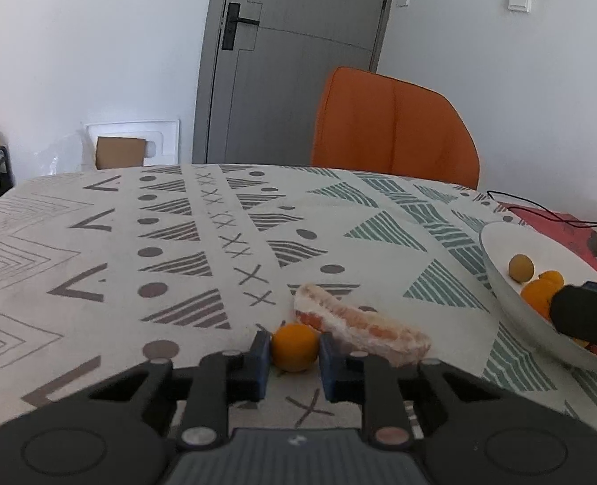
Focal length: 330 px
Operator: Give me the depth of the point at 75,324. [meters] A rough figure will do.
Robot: 0.15 meters
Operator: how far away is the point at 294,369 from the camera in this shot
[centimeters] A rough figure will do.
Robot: 15 centimeters
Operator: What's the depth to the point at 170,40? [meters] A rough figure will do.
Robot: 1.19 meters
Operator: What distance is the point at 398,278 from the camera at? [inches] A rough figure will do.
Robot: 9 inches
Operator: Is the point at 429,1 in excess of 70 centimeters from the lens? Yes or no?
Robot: yes
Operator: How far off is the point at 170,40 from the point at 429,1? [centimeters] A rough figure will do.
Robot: 117 centimeters
